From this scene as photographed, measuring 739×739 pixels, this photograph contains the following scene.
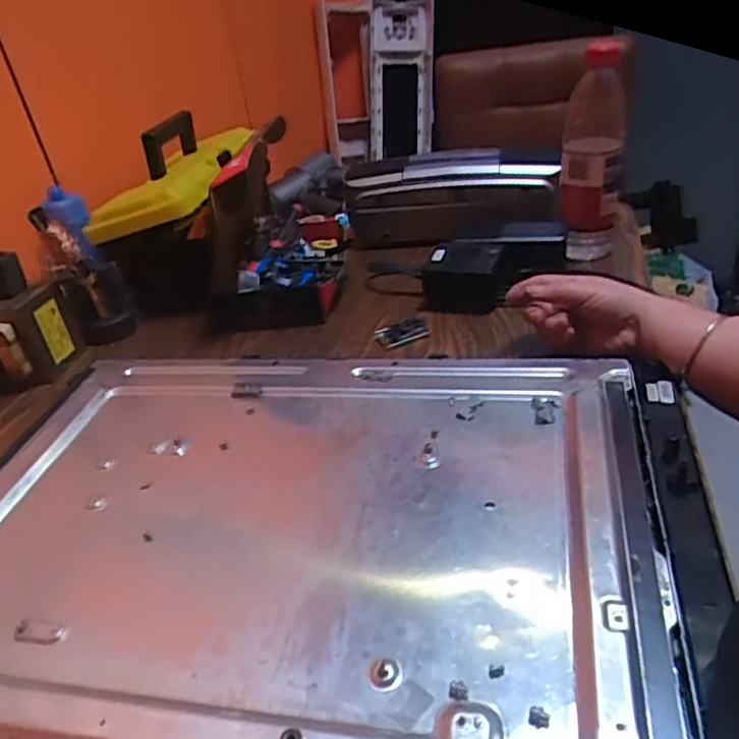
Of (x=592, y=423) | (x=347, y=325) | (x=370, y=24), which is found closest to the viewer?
(x=592, y=423)

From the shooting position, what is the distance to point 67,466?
21.50 inches

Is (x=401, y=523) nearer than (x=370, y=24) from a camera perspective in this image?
Yes

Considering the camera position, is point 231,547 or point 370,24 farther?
point 370,24

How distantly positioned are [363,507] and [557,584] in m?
0.14

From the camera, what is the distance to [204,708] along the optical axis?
35.9 cm

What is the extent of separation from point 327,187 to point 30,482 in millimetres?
780

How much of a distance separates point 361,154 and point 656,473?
4.206ft

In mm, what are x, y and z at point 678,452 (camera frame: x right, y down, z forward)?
(220, 59, 470)

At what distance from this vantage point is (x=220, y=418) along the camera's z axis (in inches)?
22.97

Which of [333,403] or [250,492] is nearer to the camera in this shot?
[250,492]

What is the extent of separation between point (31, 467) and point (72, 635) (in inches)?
7.50

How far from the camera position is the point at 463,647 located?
37.3 centimetres

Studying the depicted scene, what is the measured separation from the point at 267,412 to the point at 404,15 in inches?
41.19

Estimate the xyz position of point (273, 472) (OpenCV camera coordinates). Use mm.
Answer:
(-76, 82, 522)

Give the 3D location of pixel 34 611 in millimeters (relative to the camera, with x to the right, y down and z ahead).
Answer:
(-216, 156, 426)

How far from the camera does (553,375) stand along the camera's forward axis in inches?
22.33

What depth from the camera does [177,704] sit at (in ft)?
1.19

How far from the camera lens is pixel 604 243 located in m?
0.74

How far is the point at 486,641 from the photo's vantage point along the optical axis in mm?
373

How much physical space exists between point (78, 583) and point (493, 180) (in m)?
0.60

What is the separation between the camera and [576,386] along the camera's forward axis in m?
0.55

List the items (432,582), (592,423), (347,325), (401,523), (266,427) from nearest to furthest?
(432,582) < (401,523) < (592,423) < (266,427) < (347,325)
